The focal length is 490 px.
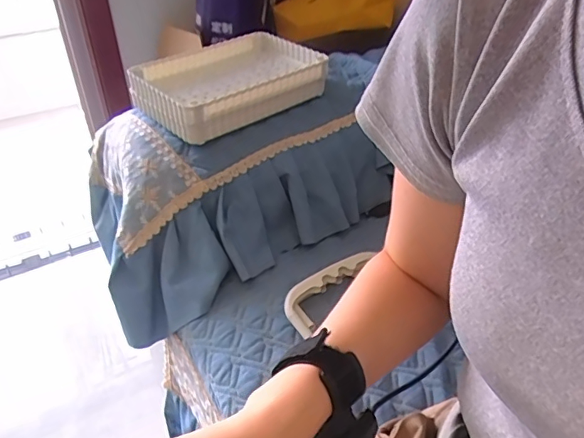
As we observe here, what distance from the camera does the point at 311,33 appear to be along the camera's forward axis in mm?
1161

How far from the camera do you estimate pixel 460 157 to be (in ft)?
0.83

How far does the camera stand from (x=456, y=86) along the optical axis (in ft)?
0.79

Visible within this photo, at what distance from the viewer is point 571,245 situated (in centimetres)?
20.2

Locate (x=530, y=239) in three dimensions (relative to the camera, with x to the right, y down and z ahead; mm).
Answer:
(103, 9, 216)

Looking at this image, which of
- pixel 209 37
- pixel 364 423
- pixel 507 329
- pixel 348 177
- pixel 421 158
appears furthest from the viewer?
pixel 209 37

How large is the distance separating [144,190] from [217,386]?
30.0 centimetres

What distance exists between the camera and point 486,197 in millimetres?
234

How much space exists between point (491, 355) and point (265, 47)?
83.5 centimetres

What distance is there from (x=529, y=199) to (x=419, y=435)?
26.6 centimetres

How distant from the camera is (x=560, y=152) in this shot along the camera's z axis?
0.665 ft

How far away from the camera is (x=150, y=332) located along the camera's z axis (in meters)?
0.72

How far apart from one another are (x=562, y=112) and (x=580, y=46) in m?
0.03

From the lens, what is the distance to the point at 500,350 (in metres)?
0.23

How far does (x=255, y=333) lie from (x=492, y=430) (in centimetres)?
38.2

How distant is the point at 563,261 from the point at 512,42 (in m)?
0.10

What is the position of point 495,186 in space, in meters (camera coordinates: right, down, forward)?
(0.094, -0.015, 0.229)

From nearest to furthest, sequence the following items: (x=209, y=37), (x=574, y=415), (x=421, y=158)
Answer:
(x=574, y=415), (x=421, y=158), (x=209, y=37)

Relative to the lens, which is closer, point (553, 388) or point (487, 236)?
point (553, 388)

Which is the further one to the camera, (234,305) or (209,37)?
(209,37)

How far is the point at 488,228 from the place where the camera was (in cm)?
23.6

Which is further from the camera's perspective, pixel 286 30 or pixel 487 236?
pixel 286 30

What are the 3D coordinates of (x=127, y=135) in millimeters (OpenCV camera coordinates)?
(-272, -138, 803)
